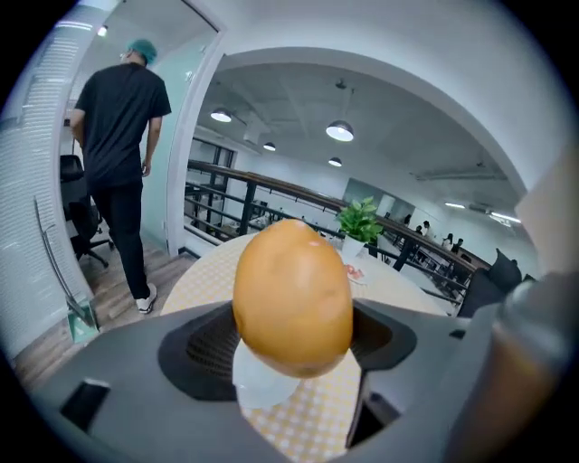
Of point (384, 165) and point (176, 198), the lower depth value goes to point (176, 198).
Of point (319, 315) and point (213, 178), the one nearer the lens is point (319, 315).
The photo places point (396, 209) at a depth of 17.7 feet.
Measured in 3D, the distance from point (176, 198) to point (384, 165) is 21.7 feet.
